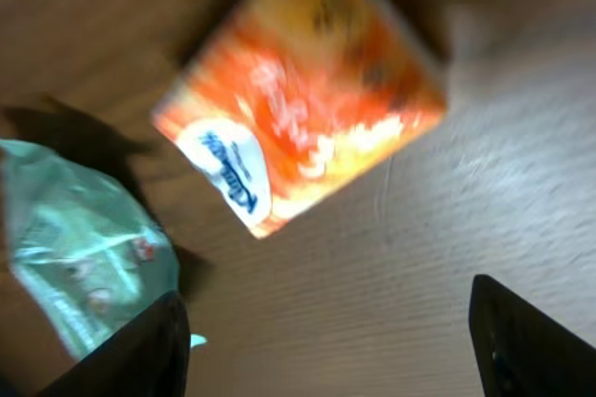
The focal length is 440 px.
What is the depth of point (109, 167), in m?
0.18
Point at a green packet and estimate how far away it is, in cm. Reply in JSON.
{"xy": [82, 251], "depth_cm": 15.5}
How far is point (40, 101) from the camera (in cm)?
17.7
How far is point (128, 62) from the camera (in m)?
0.15
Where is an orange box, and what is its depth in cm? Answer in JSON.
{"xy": [300, 86], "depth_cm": 10.8}
